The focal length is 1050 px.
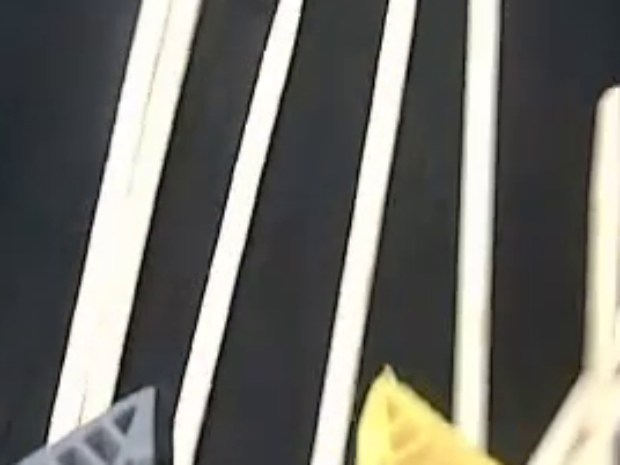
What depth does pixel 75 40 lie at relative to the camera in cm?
22.4

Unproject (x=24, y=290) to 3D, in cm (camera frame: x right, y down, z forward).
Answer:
(-6.0, 1.2, 21.6)

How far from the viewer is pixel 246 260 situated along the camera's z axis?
0.222 metres

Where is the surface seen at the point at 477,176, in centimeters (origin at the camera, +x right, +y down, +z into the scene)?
(3.5, -1.2, 22.7)

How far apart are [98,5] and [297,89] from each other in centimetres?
4.7

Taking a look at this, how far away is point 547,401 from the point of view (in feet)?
0.735

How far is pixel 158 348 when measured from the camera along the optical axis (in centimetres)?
21.8

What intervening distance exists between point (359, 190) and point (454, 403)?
0.049 meters

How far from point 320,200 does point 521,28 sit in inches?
2.26

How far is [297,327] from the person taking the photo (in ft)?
0.725

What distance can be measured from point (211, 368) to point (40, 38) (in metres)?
0.080

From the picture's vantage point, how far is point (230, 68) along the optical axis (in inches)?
8.91

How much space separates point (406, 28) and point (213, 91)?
4.3cm

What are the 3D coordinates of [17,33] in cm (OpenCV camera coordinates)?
(-6.3, -4.3, 22.3)

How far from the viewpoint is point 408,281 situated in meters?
0.224

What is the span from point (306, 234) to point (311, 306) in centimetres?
1.5

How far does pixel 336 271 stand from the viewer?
223mm

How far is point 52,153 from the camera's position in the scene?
0.220 metres
